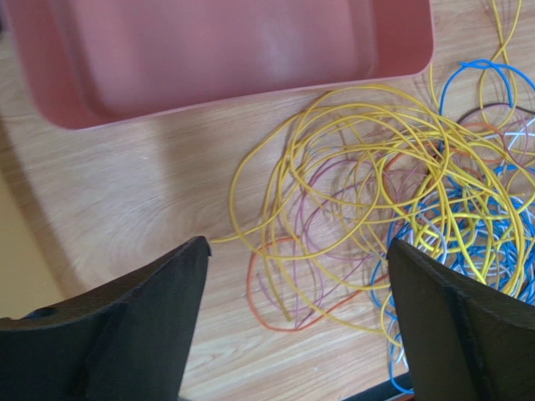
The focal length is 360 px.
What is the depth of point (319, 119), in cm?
23.4
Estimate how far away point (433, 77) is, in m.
0.25
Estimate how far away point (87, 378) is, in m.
0.07
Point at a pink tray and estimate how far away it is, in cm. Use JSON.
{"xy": [127, 59], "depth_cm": 19.6}
